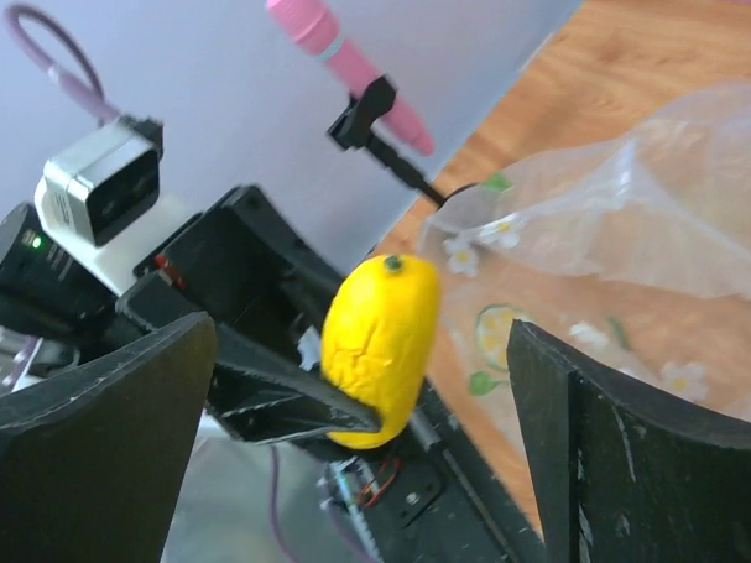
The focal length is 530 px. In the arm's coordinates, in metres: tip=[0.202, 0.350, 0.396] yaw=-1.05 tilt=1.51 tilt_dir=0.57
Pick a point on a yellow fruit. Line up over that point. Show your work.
Yellow fruit: at (380, 322)
Where the gripper would land: (708, 515)
Error right in the image ≈ -0.029 m
Error up in the image ≈ 0.029 m
Image right, in the arm's axes = (cos(yaw), sin(yaw)) = (cos(-1.05), sin(-1.05)) = (0.498, -0.867)
Image up, in the arm's axes = (-sin(yaw), cos(yaw)) = (0.867, 0.498)
Move = error right × image right + error up × image up = -0.029 × (0.498, -0.867) + 0.029 × (0.867, 0.498) = (0.011, 0.040) m
New position = tip + move = (0.202, 0.350) + (0.011, 0.040) = (0.213, 0.390) m
Length of the move = √(0.011² + 0.040²) = 0.041 m
Lined up before moving (within 0.02 m)? 0.041 ≥ 0.02, so no
